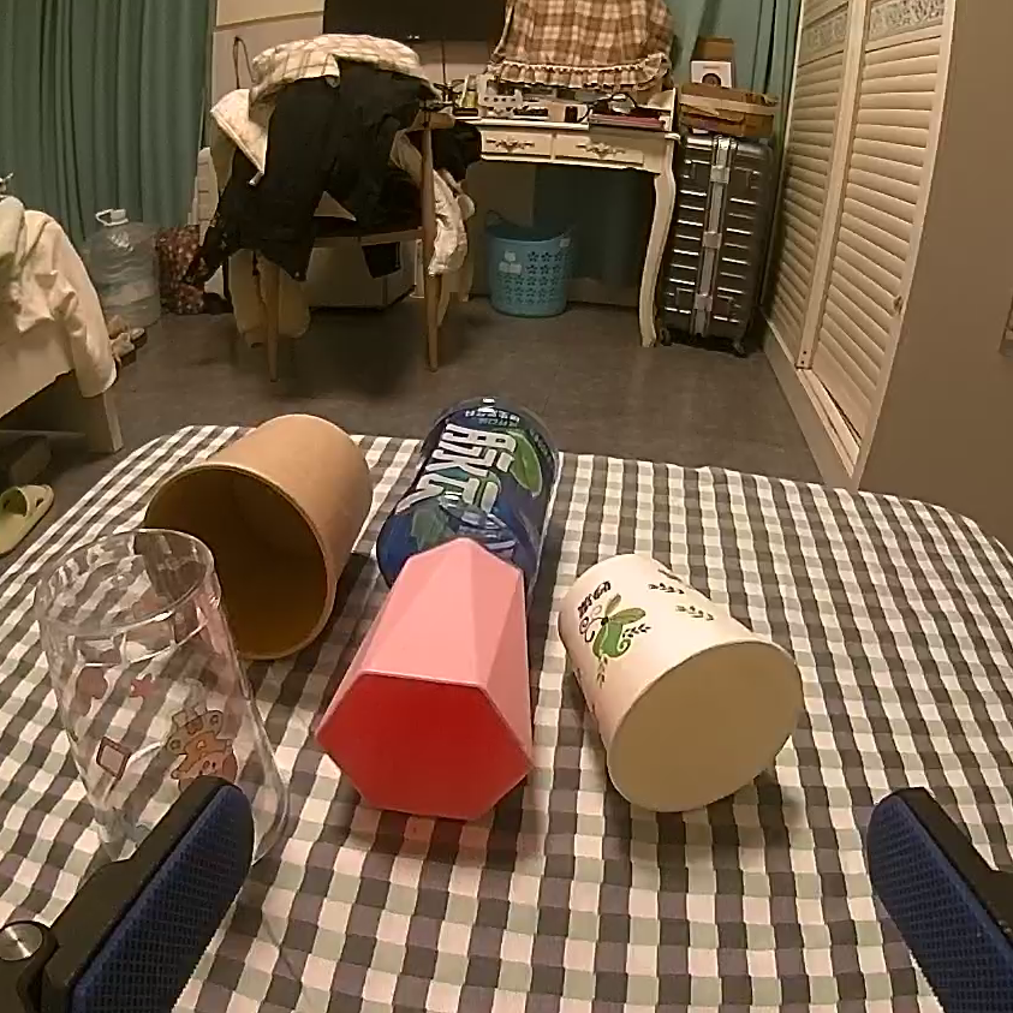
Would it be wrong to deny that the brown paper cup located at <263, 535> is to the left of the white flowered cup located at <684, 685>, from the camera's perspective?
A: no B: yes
B

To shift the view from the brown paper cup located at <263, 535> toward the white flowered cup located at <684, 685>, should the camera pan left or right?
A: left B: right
B

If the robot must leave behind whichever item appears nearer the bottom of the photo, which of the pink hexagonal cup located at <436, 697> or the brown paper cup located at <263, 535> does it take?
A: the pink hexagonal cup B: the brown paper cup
B

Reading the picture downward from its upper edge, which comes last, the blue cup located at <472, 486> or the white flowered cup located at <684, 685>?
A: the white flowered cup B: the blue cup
A

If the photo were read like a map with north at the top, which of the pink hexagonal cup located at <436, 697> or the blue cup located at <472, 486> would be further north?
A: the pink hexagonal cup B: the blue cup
B

